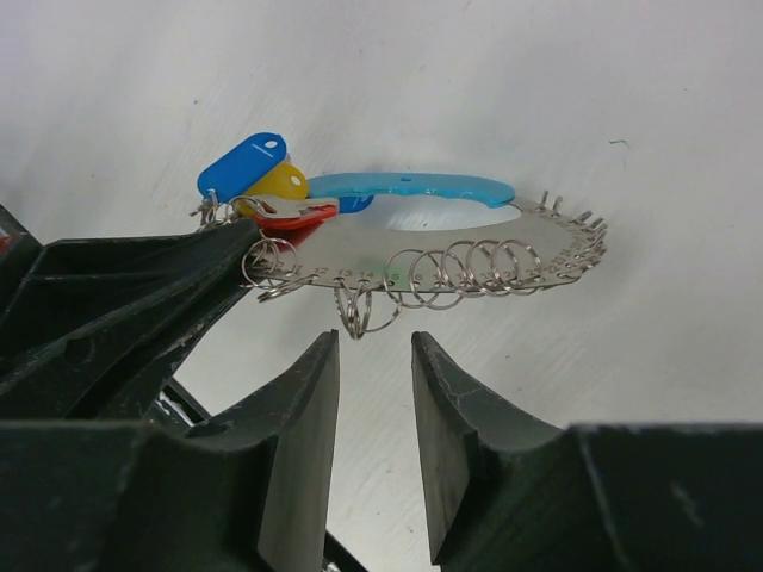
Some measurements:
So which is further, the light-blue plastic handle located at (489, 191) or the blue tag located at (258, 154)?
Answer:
The light-blue plastic handle is further.
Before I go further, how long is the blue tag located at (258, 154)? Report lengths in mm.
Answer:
It comes to about 45 millimeters.
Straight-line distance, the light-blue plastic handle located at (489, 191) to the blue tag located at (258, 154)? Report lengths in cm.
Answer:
12.2 centimeters
